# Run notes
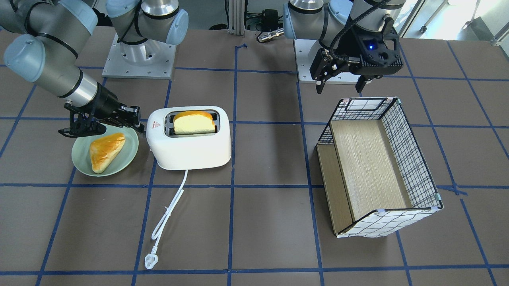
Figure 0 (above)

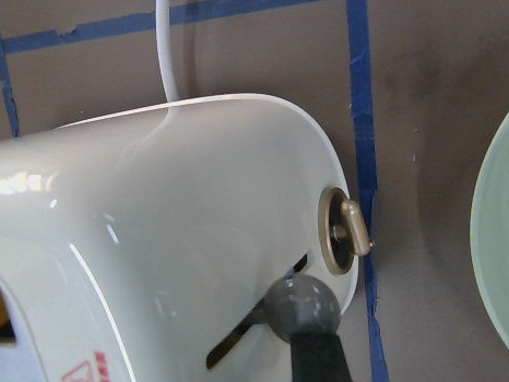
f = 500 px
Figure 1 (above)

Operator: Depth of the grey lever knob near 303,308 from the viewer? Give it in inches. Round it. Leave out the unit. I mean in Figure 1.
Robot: 6
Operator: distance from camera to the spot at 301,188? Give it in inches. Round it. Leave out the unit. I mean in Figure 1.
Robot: 8
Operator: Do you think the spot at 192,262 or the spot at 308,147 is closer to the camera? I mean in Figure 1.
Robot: spot at 192,262
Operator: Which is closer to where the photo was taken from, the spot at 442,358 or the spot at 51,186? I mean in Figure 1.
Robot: spot at 51,186
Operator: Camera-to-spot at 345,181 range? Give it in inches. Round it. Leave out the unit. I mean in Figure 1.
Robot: 10
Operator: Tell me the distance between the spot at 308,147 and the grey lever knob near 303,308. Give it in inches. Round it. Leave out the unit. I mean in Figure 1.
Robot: 3
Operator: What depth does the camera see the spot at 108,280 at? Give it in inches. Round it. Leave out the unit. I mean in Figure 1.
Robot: 5
